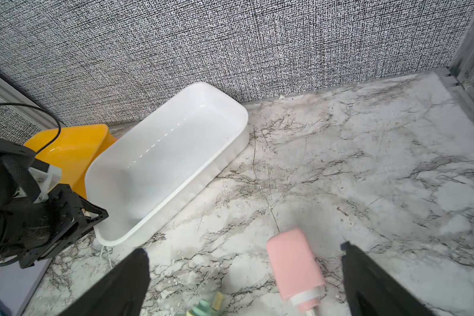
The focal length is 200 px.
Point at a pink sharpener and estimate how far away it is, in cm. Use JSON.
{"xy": [300, 281], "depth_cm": 22.3}
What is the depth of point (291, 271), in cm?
23.1
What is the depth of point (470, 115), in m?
0.355
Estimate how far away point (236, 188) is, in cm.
40.5
